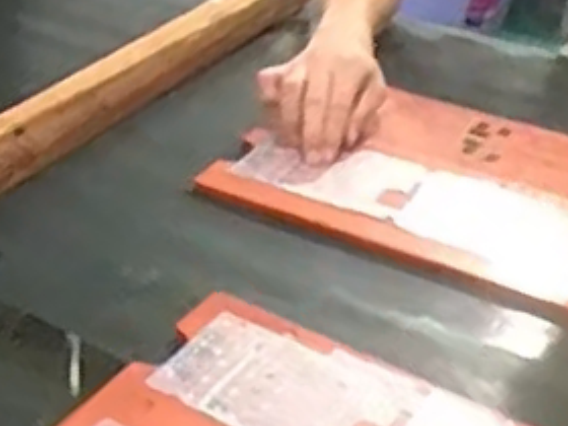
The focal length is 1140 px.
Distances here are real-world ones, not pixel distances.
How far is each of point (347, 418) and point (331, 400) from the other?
0.01m

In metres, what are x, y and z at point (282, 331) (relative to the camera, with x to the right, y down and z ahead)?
(-0.002, 0.071, 0.700)

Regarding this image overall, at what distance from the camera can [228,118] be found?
997mm

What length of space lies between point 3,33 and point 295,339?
499 millimetres

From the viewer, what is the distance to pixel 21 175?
0.83m

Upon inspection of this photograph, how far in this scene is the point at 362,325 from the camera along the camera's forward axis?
738 mm

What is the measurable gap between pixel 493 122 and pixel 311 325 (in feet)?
1.16

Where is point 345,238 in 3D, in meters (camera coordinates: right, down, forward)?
(0.042, 0.017, 0.831)

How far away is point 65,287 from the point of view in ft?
2.40

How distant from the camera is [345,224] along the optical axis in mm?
844

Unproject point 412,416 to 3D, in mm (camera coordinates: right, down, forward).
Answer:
(67, 110, 650)

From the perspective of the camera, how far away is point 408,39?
1.18m

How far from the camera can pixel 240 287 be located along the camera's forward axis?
74.9 centimetres

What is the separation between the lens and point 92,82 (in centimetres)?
94.1

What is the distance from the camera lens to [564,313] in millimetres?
778

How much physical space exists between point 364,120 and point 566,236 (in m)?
0.18

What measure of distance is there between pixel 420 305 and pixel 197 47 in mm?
396
